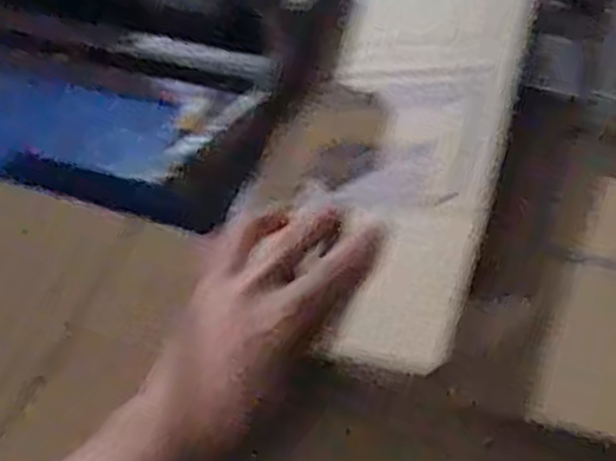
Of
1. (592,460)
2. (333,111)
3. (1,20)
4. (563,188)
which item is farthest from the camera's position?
(1,20)

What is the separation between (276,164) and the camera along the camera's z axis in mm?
469

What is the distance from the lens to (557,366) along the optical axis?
38.9 cm

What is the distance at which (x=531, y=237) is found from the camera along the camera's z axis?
41.6 cm

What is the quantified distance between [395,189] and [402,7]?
138 millimetres

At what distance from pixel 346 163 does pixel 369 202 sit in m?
0.035

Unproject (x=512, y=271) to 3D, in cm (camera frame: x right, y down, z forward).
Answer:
(11.1, 2.3, 40.9)

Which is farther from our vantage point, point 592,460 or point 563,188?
point 563,188

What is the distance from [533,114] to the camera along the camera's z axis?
0.429 metres

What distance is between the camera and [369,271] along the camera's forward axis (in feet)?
1.322

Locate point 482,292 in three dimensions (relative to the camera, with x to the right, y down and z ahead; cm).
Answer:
(9.3, 3.3, 40.6)

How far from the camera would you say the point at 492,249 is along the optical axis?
0.412m

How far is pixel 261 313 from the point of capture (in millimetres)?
377

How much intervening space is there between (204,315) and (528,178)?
0.625 feet

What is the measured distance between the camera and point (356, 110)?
47.4cm

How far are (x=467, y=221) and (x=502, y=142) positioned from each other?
55 millimetres

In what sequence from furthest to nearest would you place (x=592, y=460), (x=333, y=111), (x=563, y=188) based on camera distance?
(x=333, y=111)
(x=563, y=188)
(x=592, y=460)

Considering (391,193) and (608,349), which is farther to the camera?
(391,193)

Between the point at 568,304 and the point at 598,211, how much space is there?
0.058 meters

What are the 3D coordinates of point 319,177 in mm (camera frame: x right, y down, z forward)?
(7, -31, 453)

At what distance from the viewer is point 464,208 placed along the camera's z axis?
40.3 centimetres

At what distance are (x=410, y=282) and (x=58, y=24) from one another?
0.454 m

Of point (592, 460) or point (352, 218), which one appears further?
point (352, 218)
